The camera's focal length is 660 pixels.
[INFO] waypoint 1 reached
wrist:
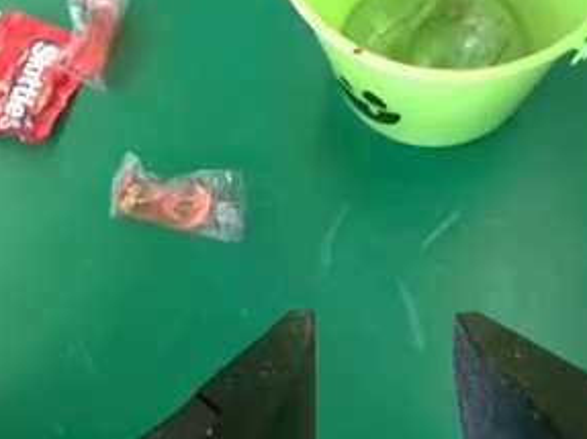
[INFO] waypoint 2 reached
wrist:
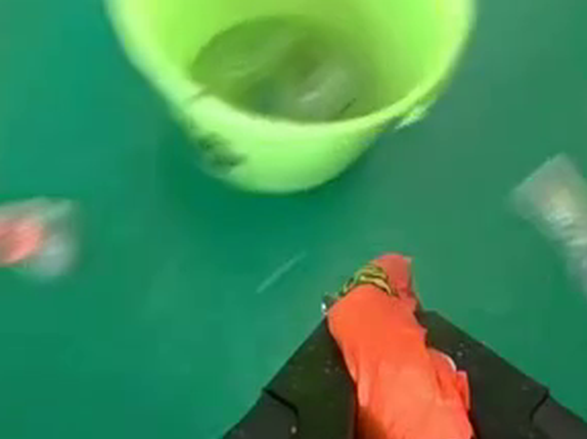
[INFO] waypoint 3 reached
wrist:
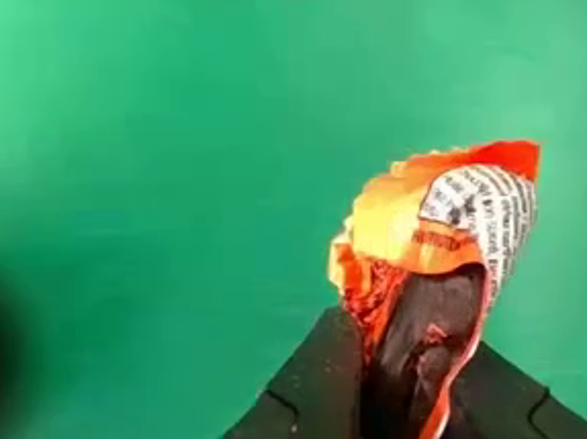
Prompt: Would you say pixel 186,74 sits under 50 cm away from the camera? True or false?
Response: true

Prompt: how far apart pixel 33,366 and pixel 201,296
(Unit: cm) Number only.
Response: 7.8

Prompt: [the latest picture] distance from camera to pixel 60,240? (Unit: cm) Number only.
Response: 27.8

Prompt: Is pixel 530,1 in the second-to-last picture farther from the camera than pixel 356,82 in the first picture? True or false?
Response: true

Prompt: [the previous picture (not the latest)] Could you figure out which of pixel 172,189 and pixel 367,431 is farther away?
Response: pixel 172,189

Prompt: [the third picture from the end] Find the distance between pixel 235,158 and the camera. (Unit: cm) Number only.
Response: 37.1

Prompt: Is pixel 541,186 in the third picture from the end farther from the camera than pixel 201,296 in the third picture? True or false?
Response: true

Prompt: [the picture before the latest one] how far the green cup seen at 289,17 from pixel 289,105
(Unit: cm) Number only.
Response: 6.1

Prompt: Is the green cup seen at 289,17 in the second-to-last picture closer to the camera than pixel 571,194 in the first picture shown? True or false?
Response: false

